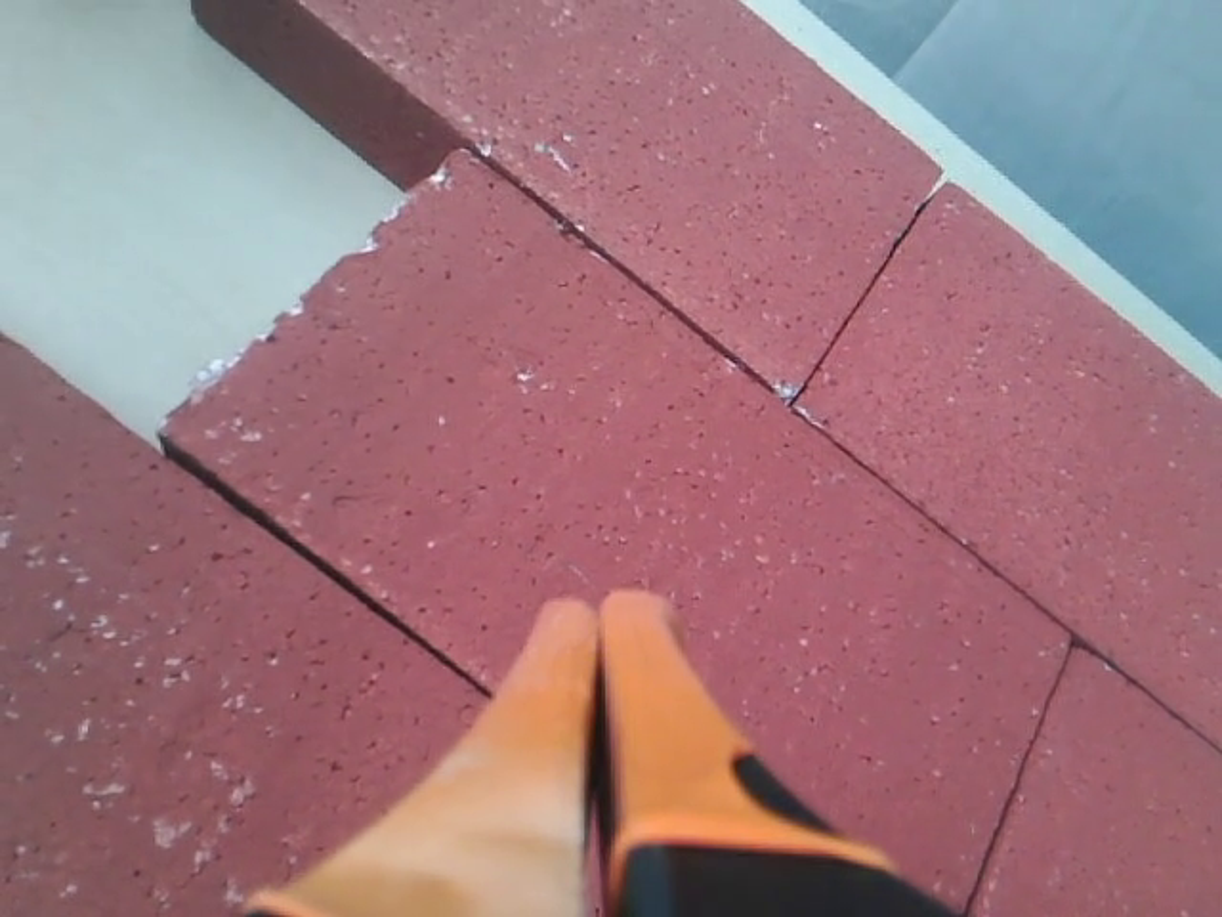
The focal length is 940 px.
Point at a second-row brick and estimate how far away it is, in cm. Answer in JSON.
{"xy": [631, 480], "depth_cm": 25.7}
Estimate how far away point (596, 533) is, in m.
0.249
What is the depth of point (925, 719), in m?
0.260
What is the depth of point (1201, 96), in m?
0.387
